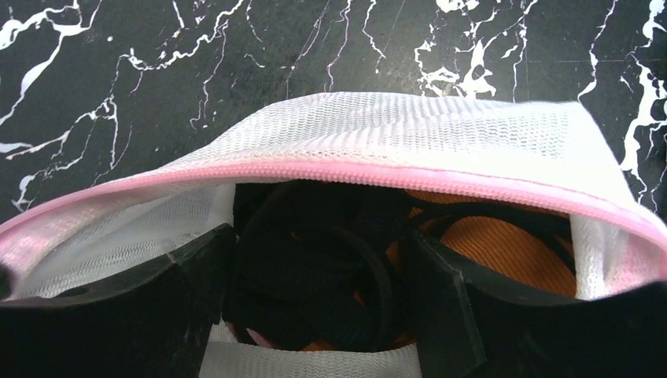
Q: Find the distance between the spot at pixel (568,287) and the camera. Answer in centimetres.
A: 11.7
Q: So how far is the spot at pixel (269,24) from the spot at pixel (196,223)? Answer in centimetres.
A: 12.7
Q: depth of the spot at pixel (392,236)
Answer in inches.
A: 5.1
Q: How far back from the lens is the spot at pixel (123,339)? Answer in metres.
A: 0.068
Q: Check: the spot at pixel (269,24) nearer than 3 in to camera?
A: No
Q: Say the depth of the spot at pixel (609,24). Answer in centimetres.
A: 19.8
